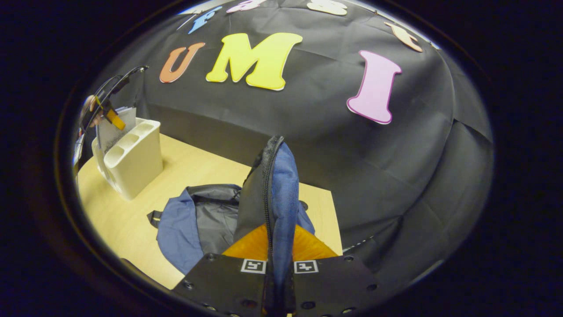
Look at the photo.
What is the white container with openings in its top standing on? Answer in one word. Table
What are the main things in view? Bag, table, white holder, colourful letters, black cloth, gripper
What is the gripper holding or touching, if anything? Part of a blue and black bag
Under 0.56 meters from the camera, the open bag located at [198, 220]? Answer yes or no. Yes
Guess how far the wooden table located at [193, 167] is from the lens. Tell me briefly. 0.487 meters.
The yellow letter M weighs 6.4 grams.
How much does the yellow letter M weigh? 6.4 grams
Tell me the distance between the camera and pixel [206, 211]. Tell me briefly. Close to 0.325 meters.
